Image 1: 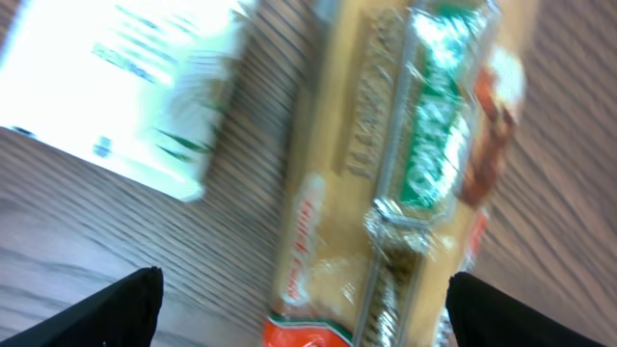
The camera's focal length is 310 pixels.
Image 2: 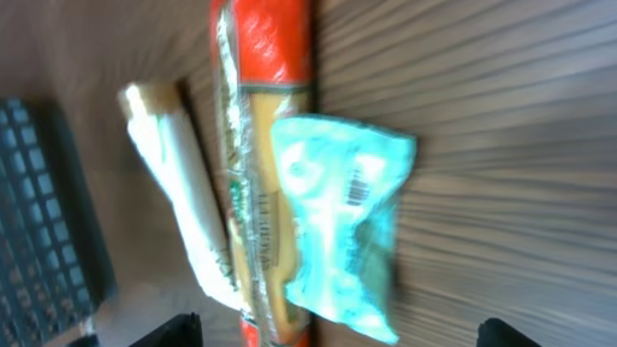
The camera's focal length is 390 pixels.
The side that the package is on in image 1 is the right.
